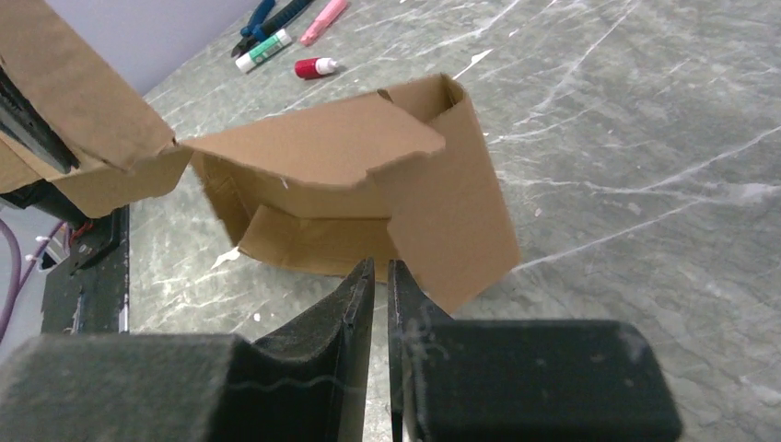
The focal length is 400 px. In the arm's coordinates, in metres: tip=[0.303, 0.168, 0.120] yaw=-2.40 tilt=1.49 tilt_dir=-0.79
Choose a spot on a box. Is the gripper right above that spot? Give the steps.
Box: pixel (354, 179)
Spot straight below the gripper: (466, 352)
Offset right in the picture ≈ 0.009 m (as if seen from straight overhead; perspective puts the point's pixel left of the landing spot)
Offset up in the picture ≈ 0.011 m
Picture right, in the arm's axes = (cos(yaw), sin(yaw)) = (cos(-2.40), sin(-2.40)) = (-0.737, -0.675)
Picture up, in the arm's axes = (-sin(yaw), cos(yaw)) = (0.675, -0.737)
Move = offset right · picture right + offset up · picture up = 0.009 · (-0.737, -0.675) + 0.011 · (0.675, -0.737) = (0.001, -0.014) m
Target = tip + move = (0.303, 0.168) + (0.001, -0.014) = (0.304, 0.154) m
Length of the move = √(0.001² + (-0.014)²) = 0.014 m
Lined up (within 0.02 m)? 0.014 < 0.02, so yes
